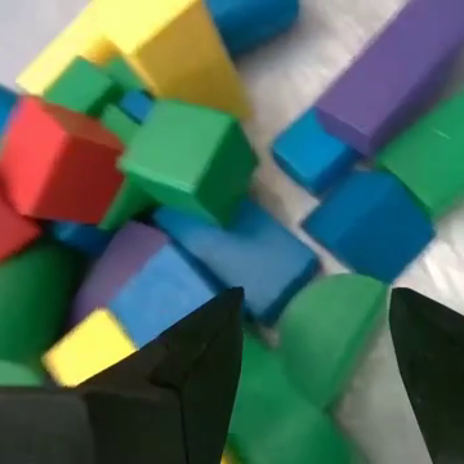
If each half of the frame held a separate inventory, which half's inventory, left or right, would contain the green rounded block at x=3, y=333?
[A] right [B] left
[B] left
Were the blue block at x=370, y=224 exchanged with an item placed at the very middle of the picture, in which direction, right or left, would the item be carried?
[A] right [B] left
[A] right
Suppose wrapping paper unrolled sideways across the frame reached the purple block at x=393, y=81 first and the green rounded block at x=3, y=333 second. Which edge, left or right, did it start at?
[A] left [B] right
[B] right
